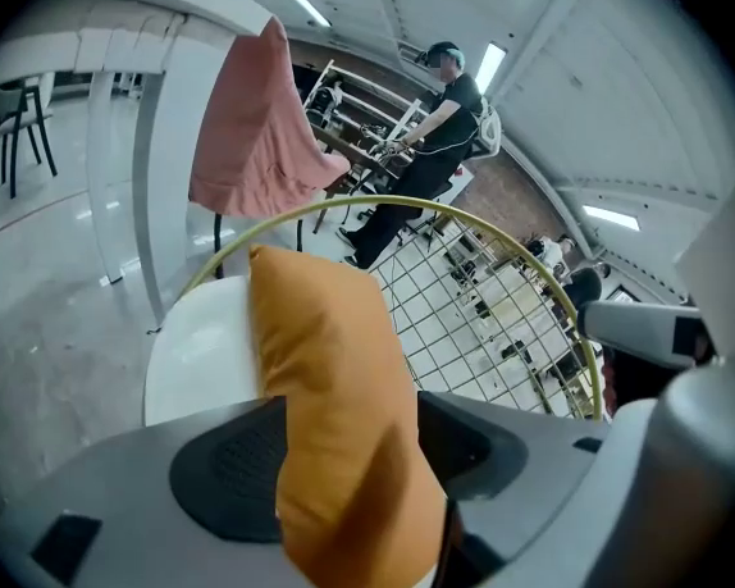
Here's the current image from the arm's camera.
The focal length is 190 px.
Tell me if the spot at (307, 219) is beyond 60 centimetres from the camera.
Yes

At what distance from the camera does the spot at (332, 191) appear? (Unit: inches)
About 48.3 inches from the camera.

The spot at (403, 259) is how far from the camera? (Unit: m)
It's about 2.186 metres away.

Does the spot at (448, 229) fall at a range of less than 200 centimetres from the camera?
No

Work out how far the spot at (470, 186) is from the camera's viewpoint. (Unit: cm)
Around 336.1 centimetres.

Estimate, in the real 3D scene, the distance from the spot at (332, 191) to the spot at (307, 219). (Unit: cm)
Close to 32.9 centimetres.

